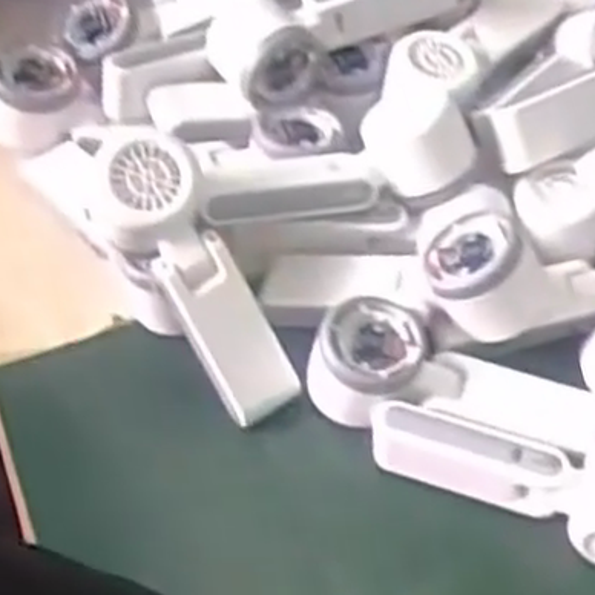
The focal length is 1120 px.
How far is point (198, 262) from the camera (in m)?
0.59
